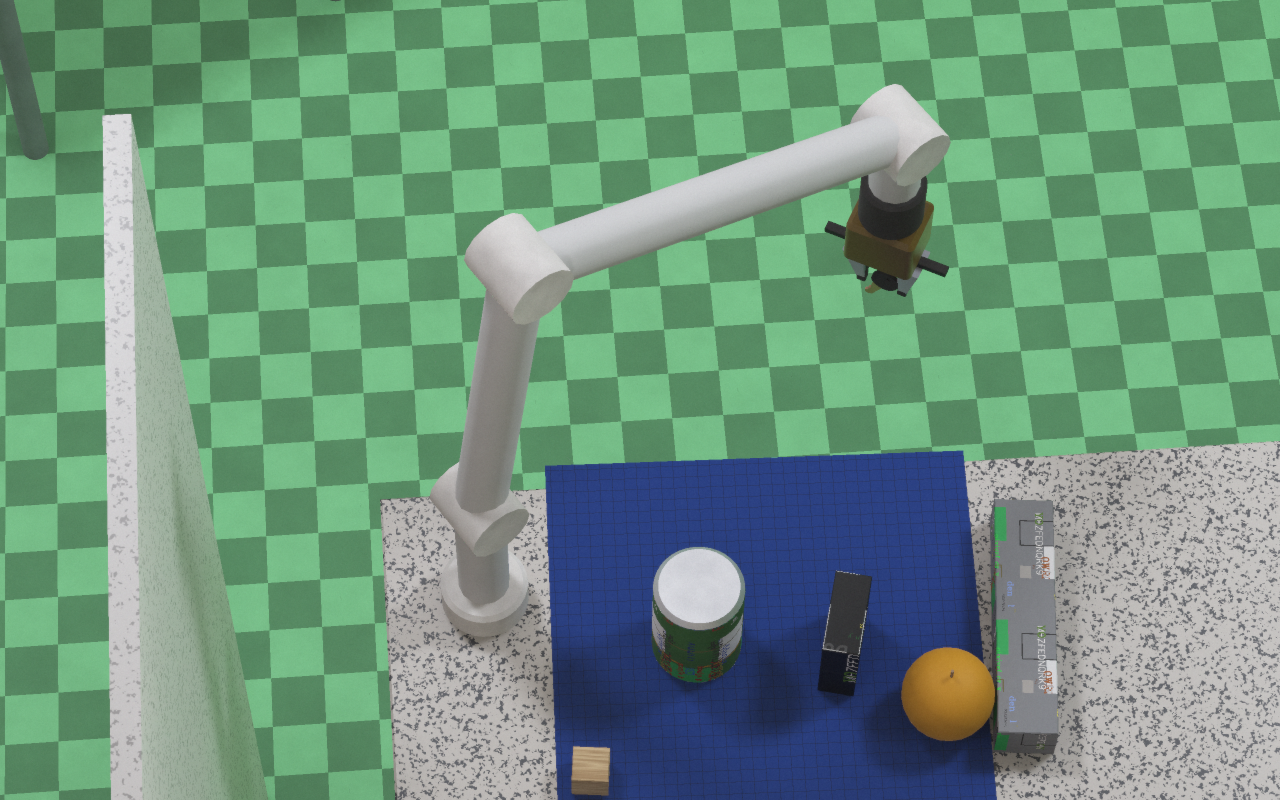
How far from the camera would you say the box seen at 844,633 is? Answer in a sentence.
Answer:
The camera depth at the box seen at 844,633 is 3.07 m.
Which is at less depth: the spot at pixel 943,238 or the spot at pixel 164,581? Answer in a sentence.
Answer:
Comparing how far the spot at pixel 943,238 and the spot at pixel 164,581 are from the camera, the nearer is the spot at pixel 164,581.
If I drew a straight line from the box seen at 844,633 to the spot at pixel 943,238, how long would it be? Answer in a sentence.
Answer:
Measured in 3D, the distance from the box seen at 844,633 to the spot at pixel 943,238 is 1.10 m.
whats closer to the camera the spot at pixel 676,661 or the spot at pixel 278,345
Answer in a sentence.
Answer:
Between the spot at pixel 676,661 and the spot at pixel 278,345, the one closer to the camera is the spot at pixel 676,661.
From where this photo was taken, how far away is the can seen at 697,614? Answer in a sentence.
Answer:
The distance between the lens and the can seen at 697,614 is 3.05 m.
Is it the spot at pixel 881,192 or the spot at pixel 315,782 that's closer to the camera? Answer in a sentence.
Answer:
Between the spot at pixel 315,782 and the spot at pixel 881,192, the nearer to the camera turns out to be the spot at pixel 881,192.
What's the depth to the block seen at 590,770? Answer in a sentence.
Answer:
Relative to the camera, the block seen at 590,770 sits at a depth of 3.07 m.
